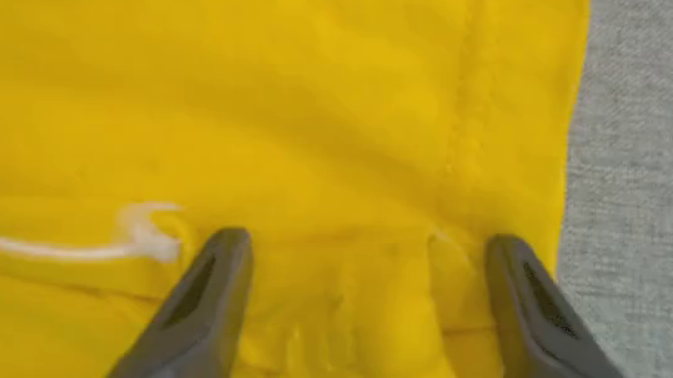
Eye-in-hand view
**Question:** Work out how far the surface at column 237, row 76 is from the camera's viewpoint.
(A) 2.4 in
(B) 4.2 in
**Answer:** (B) 4.2 in

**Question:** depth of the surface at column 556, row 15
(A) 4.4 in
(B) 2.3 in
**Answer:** (A) 4.4 in

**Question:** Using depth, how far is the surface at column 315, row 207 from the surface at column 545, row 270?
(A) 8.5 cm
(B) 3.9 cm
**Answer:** (B) 3.9 cm

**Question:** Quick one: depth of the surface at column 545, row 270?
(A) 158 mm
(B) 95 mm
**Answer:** (B) 95 mm

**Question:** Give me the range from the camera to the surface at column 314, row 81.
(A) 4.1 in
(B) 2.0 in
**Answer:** (A) 4.1 in

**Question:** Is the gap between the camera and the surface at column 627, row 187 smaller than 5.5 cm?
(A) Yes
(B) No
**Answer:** (B) No

